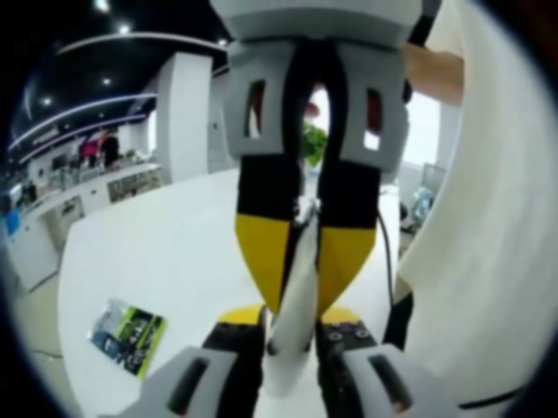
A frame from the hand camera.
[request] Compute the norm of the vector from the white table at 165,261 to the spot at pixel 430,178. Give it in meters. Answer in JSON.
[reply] {"result_m": 1.985}
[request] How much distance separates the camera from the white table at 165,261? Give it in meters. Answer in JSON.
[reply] {"result_m": 0.342}
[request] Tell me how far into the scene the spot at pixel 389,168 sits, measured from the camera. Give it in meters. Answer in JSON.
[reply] {"result_m": 0.058}
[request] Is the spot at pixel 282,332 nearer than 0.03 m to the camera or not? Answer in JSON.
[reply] {"result": false}
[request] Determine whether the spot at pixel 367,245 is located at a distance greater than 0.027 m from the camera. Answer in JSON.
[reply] {"result": true}
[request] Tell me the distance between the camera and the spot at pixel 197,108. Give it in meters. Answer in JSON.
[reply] {"result_m": 2.165}
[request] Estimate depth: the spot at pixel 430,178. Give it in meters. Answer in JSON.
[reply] {"result_m": 1.340}
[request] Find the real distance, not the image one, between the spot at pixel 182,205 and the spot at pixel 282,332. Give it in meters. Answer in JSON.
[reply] {"result_m": 0.726}
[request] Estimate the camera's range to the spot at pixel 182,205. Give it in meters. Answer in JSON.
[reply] {"result_m": 0.652}
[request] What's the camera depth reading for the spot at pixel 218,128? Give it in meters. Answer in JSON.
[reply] {"result_m": 3.045}
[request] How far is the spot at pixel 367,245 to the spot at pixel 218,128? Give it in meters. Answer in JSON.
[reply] {"result_m": 3.734}
